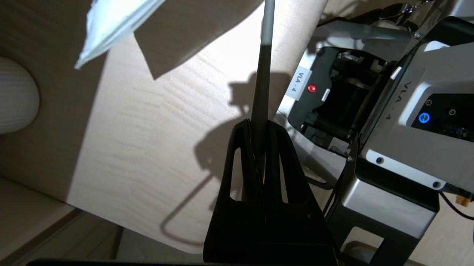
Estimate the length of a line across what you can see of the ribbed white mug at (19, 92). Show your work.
Real span ≈ 7.3 cm
Edge pixels: (19, 65), (19, 129)
Span in the image = 129 - 65 = 64 px
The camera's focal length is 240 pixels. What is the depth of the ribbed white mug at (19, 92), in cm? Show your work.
Distance = focal length * real span / span in the image = 240 * 7.3 / 64 = 27.4 cm
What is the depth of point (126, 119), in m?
0.287
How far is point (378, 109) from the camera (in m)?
0.387
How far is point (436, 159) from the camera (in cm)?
23.8
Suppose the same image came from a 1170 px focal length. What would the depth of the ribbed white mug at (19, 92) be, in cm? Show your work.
Distance = focal length * real span / span in the image = 1170 * 7.3 / 64 = 133.5 cm
